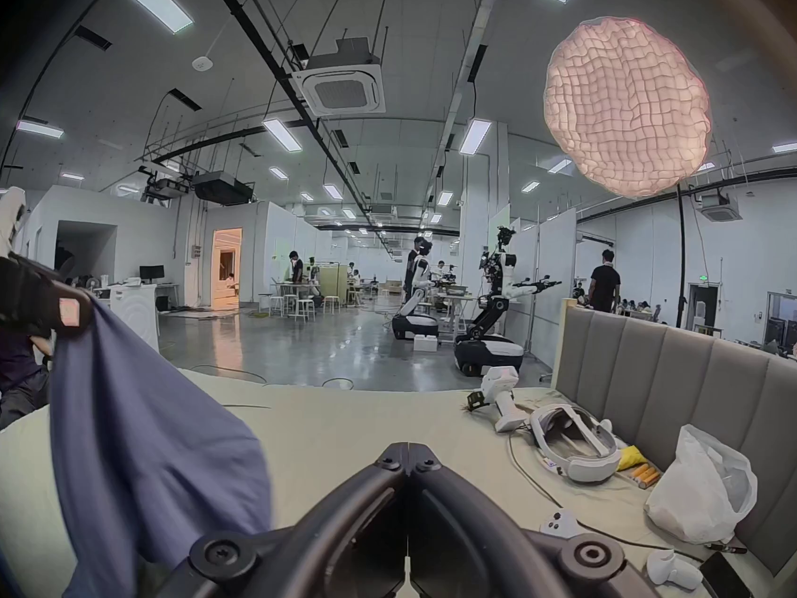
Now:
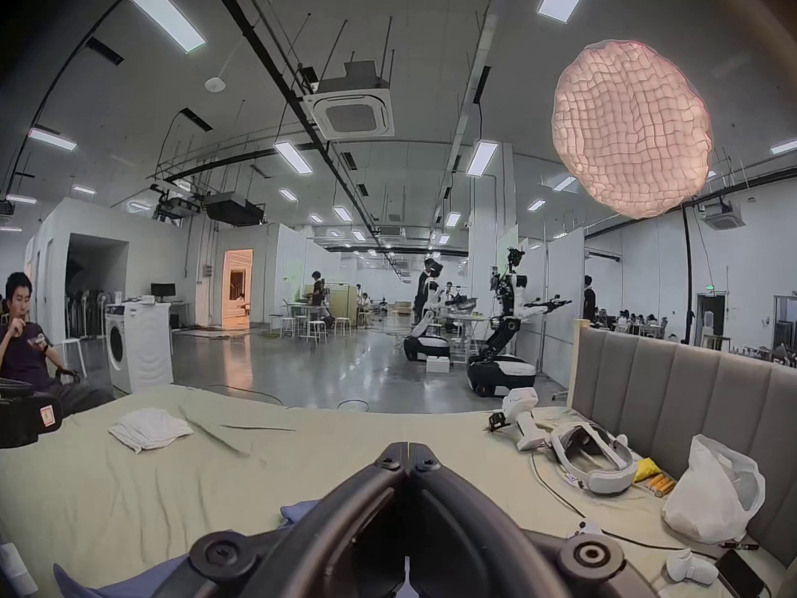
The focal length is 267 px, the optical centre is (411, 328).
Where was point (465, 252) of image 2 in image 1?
[457, 231]
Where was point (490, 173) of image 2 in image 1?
[483, 152]
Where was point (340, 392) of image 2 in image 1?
[330, 371]
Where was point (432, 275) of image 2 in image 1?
[422, 253]
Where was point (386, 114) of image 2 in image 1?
[377, 90]
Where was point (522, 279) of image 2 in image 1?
[511, 258]
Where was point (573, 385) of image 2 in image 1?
[558, 366]
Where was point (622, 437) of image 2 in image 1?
[606, 422]
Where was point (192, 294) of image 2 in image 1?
[181, 276]
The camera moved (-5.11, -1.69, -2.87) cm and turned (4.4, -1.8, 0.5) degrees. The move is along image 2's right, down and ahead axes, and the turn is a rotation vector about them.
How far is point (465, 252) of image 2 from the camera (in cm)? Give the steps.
In image 1: (457, 231)
Lens distortion: small
Without the rotation = (457, 231) rotated by (-4.4, 1.8, -0.5) degrees = (464, 253)
Shift in x = 464 - 465 = -1 px, too small to triangulate
Depth: about 701.8 cm
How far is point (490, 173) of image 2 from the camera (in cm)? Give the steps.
In image 1: (483, 152)
Lens distortion: too large to triangulate
Depth: about 554.1 cm
